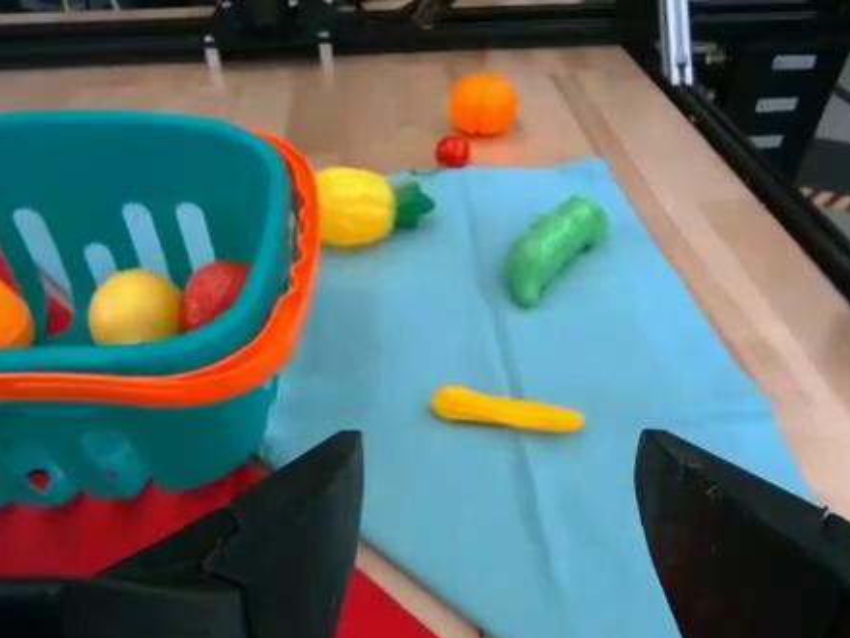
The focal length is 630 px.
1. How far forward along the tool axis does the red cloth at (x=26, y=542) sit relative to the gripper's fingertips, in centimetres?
10.1 centimetres
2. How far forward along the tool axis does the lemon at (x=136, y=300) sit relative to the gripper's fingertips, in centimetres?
18.0 centimetres
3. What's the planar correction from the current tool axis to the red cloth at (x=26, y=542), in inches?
left 6.6 inches; down 3.7 inches
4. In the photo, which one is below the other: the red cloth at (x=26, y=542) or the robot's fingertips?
the red cloth at (x=26, y=542)
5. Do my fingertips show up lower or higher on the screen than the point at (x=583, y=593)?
higher
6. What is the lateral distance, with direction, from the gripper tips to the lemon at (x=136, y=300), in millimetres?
left 149 millimetres
